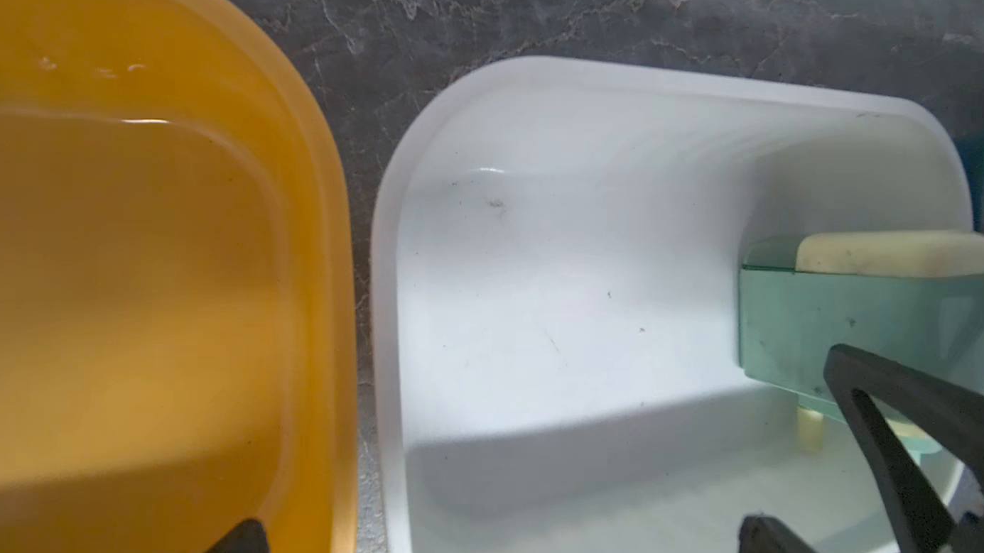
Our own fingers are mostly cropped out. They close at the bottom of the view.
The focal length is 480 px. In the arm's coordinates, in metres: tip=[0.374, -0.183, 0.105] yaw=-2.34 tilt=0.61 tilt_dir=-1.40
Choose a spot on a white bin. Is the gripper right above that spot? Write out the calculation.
White bin: pixel (585, 443)
Spot straight below the gripper: (409, 431)
Gap right in the picture ≈ 0.075 m
Gap up in the picture ≈ -0.013 m
Picture right, in the arm's axes = (cos(yaw), sin(yaw)) = (cos(-2.34), sin(-2.34)) = (-0.696, -0.718)
Picture up, in the arm's axes = (-sin(yaw), cos(yaw)) = (0.718, -0.696)
Move = gap right × picture right + gap up × picture up = 0.075 × (-0.696, -0.718) + (-0.013) × (0.718, -0.696) = (-0.062, -0.045) m
New position = tip + move = (0.374, -0.183) + (-0.062, -0.045) = (0.312, -0.228) m
Distance to move = √((-0.062)² + (-0.045)²) = 0.077 m
Lined up (within 0.02 m)? 0.077 ≥ 0.02, so no
